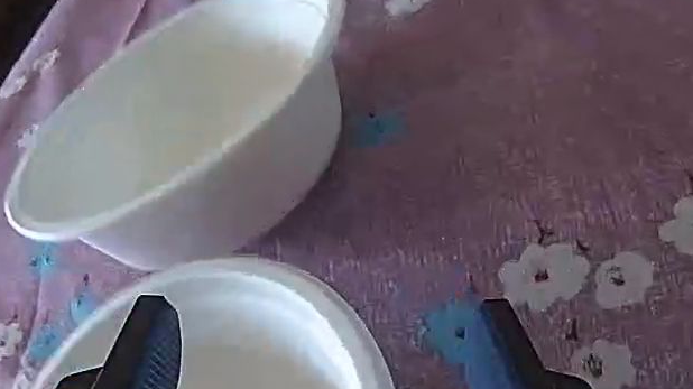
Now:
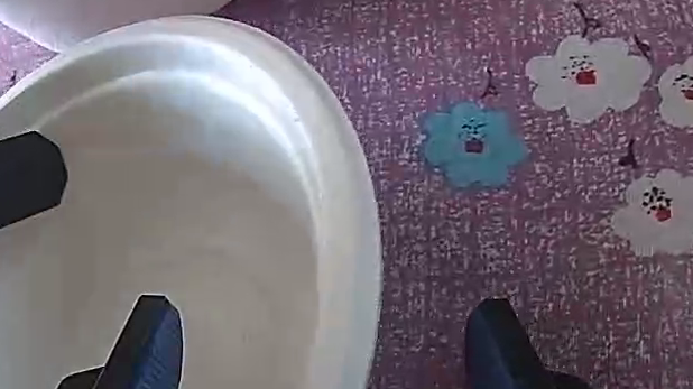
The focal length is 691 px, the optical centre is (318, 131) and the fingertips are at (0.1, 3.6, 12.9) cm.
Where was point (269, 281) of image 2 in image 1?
out of view
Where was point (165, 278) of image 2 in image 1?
out of view
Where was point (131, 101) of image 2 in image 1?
[199, 318]
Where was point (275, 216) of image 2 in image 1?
out of view
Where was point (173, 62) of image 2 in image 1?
[231, 289]
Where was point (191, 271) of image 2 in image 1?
out of view
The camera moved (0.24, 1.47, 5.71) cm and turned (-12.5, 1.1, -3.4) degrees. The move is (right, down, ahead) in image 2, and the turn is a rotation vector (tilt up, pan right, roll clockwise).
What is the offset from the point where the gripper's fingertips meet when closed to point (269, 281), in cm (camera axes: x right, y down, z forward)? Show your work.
Same point in image 1: out of view, so can't triangulate
Estimated depth ≈ 14.1 cm
Right of the camera = (x − centre x) × depth ÷ focal length = (269 − 318) × 14.1 ÷ 691 = -1.0 cm
Down from the camera = (y − centre y) × depth ÷ focal length = (281 − 131) × 14.1 ÷ 691 = 3.1 cm
From the fingertips = (right, down, depth) − fingertips = (-1.0, 3.1, 14.1) − (0.1, 3.6, 12.9) = (-1.1, -0.5, 1.2) cm
Between the fingers? maybe
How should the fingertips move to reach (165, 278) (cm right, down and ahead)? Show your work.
Same point in image 1: out of view, so can't triangulate
Estimated depth ≈ 15.3 cm
Right of the camera ≈ -3.5 cm
Down from the camera ≈ 3.4 cm
From the fingertips = (right, down, depth) − fingertips = (-3.5, 3.4, 15.3) − (0.1, 3.6, 12.9) = (-3.6, -0.2, 2.4) cm
Between the fingers? no
